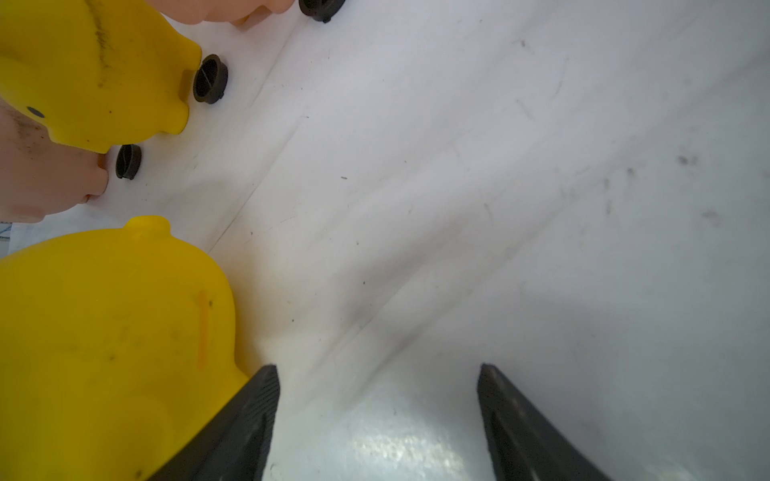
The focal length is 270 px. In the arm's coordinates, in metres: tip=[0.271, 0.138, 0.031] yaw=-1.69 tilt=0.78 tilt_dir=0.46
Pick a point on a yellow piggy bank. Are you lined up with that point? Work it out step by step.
Yellow piggy bank: at (97, 64)
Where the gripper would land if lowered vertically: (403, 366)
Error right in the image ≈ -0.177 m
Error up in the image ≈ 0.154 m
Image right, in the arm's axes = (cos(yaw), sin(yaw)) = (cos(-1.69), sin(-1.69)) = (-0.119, -0.993)
Image up, in the arm's axes = (-sin(yaw), cos(yaw)) = (0.993, -0.119)
Move = error right · image right + error up · image up = -0.177 · (-0.119, -0.993) + 0.154 · (0.993, -0.119) = (0.174, 0.157) m
New position = tip + move = (0.271, 0.138) + (0.174, 0.157) = (0.445, 0.295) m
Length of the move = √(0.174² + 0.157²) = 0.234 m
Lined up (within 0.02 m)? 0.234 ≥ 0.02, so no
